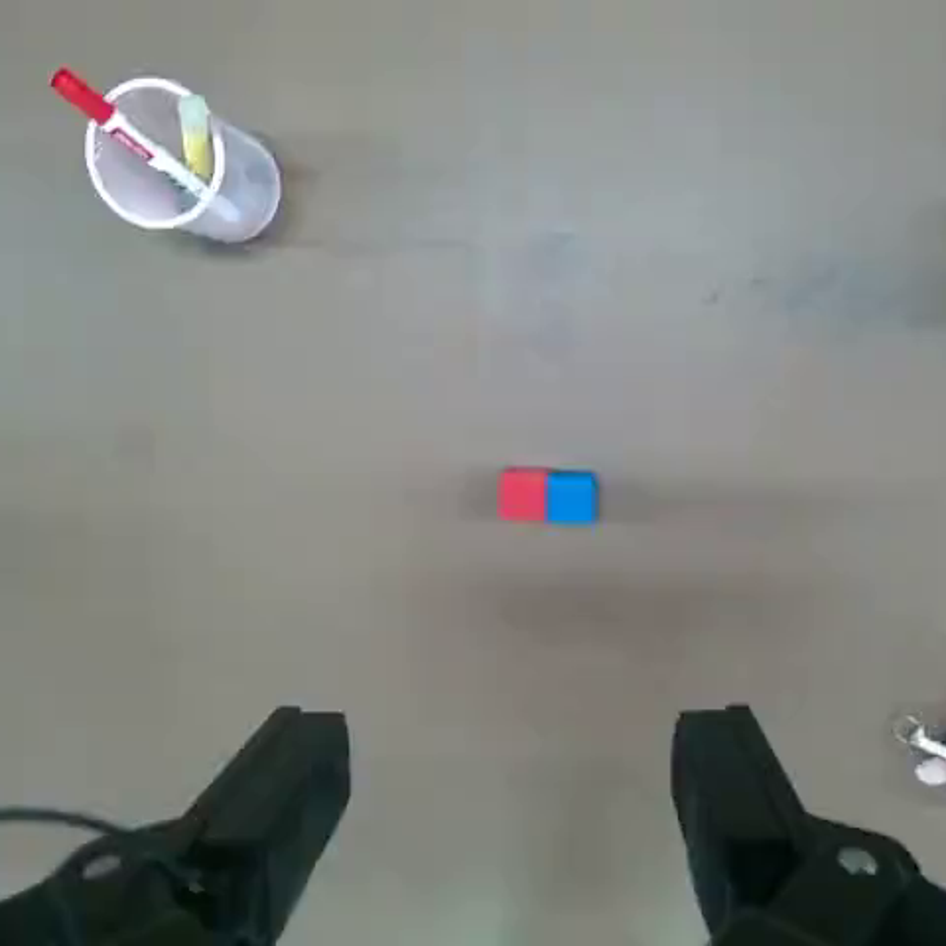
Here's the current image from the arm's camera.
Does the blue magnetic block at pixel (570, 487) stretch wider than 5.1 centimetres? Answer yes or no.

No.

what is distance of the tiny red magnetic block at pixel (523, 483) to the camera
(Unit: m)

0.569 metres.

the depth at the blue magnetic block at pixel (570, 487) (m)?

0.567 metres.

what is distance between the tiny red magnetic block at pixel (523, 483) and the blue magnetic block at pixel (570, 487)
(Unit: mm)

35 millimetres.

